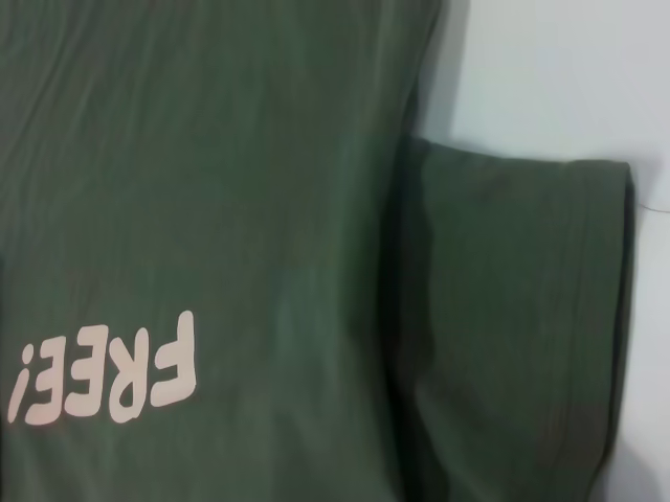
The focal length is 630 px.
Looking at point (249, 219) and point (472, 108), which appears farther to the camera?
point (249, 219)

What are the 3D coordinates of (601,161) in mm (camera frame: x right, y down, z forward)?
(92, -32, 225)

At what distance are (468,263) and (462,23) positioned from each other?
109 millimetres

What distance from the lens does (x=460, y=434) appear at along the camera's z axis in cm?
23.1

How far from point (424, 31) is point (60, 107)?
323 millimetres

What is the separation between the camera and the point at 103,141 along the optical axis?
437mm

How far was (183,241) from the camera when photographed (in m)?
0.36

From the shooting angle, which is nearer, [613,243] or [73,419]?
[613,243]

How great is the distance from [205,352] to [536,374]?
0.17 m

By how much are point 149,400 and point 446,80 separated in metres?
0.22

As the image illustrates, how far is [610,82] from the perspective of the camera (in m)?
0.23

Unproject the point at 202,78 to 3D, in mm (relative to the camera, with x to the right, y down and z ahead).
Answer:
(-84, -106, 386)

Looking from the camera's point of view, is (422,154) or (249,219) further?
(249,219)

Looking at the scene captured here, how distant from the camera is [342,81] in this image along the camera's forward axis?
12.33 inches

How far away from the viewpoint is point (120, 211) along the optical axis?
15.85 inches

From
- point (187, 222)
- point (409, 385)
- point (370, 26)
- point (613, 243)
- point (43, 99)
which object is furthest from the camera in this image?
point (43, 99)

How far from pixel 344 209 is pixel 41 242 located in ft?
0.89

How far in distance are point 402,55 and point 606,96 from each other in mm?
94

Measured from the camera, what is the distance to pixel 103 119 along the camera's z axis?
444 mm

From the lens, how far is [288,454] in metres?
0.28

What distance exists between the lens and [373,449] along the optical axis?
251mm

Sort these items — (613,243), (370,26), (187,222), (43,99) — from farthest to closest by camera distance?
(43,99), (187,222), (370,26), (613,243)

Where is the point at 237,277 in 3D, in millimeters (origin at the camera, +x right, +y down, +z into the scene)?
(-53, 12, 324)
